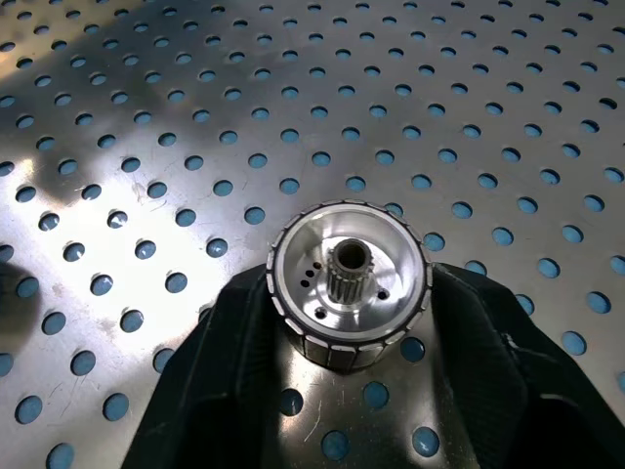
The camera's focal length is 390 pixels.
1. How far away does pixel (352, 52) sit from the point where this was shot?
about 6.2 in
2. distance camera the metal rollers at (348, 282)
about 3.3 in
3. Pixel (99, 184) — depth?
about 5.1 in
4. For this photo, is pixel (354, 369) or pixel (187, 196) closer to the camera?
pixel (354, 369)
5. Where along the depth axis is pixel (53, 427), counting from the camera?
about 3.7 in
